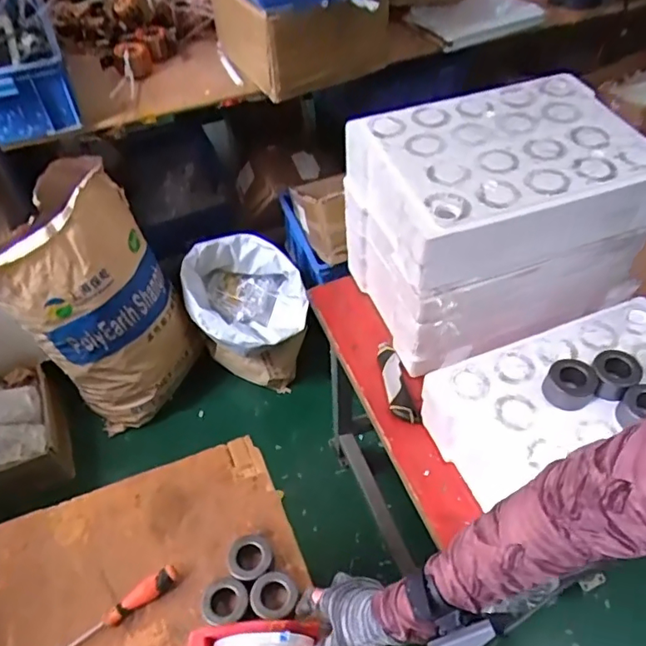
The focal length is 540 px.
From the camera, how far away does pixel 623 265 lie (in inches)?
32.75

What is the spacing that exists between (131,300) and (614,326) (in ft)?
3.56

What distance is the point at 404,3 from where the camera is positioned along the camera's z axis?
4.893 ft

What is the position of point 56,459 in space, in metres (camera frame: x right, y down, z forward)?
(-0.684, 0.355, 1.380)

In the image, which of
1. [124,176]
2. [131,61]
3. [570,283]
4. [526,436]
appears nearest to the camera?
[526,436]

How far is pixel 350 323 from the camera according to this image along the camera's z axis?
96.2cm

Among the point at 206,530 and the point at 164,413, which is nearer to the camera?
the point at 206,530

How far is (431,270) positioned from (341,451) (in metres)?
0.77

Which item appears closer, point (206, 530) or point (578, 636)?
point (206, 530)

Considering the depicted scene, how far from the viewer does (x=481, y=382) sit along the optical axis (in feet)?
2.40

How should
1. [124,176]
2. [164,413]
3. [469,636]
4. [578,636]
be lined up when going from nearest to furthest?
[469,636] < [578,636] < [164,413] < [124,176]

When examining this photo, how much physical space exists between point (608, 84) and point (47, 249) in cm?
181.7

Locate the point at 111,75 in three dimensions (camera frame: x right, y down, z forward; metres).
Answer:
(-0.482, -0.555, 1.353)

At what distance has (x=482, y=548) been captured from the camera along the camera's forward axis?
43.7 centimetres

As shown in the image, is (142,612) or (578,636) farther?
(578,636)

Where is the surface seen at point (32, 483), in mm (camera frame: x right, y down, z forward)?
(-744, 416, 1370)

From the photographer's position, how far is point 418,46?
57.51 inches

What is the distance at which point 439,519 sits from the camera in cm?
71.6

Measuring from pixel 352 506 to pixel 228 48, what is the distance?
1179mm

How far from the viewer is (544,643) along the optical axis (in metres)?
1.14

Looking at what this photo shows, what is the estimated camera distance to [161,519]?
30.27 inches

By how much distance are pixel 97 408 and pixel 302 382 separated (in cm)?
59.1

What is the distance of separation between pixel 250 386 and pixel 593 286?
1052 millimetres
